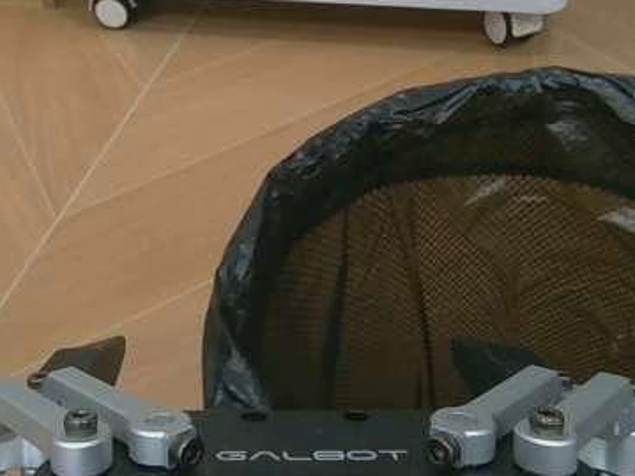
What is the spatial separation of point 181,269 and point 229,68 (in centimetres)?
28.9

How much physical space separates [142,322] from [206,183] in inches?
6.24

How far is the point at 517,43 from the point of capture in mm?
763

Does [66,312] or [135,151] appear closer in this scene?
[66,312]

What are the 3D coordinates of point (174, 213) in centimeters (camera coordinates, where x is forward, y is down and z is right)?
(61.1, -2.2, -12.7)

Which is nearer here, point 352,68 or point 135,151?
point 135,151

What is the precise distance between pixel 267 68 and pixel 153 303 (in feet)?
1.07

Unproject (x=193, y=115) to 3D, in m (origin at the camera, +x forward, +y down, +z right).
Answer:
(0.704, -0.126, -0.127)

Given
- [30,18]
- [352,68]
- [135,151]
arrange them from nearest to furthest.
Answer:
1. [135,151]
2. [352,68]
3. [30,18]

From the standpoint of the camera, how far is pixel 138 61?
778 millimetres

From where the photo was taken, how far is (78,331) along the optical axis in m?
0.53

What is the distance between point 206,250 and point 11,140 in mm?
272

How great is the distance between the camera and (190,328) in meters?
0.53

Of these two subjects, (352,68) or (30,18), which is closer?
(352,68)

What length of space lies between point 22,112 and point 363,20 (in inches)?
15.76

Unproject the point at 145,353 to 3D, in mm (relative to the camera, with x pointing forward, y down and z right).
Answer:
(512, 85, -127)

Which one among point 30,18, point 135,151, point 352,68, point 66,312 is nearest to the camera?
point 66,312

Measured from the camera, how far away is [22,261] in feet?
1.89

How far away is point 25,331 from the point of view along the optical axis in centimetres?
52.9

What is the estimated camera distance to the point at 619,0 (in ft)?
2.67

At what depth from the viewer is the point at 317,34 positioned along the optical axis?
0.79 meters

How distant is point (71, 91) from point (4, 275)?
0.862 ft

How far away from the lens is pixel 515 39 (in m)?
0.77
